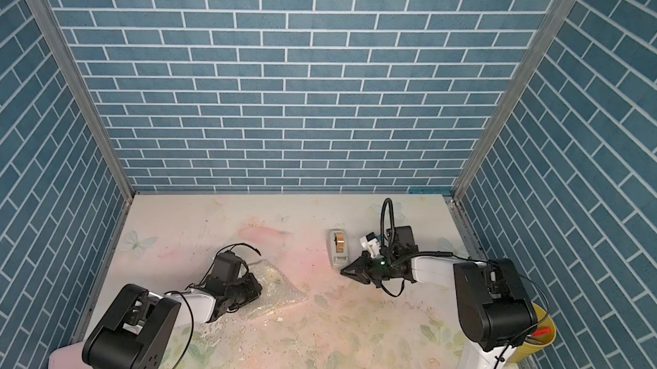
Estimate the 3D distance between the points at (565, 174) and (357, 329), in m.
0.618
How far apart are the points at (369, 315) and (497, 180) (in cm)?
58.1
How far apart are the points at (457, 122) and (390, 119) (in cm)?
20.9
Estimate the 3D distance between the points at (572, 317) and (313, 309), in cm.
59.8
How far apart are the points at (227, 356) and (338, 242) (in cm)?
44.7
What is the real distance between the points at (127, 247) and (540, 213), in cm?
116.9
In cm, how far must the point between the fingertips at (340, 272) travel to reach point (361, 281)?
7.6
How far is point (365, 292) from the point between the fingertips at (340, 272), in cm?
9.2
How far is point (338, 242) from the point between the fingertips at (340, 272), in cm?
9.8
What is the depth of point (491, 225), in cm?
109.3
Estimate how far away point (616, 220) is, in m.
0.681
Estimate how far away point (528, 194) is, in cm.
91.6
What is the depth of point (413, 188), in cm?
125.8
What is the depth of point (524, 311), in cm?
53.2
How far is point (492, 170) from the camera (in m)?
1.078
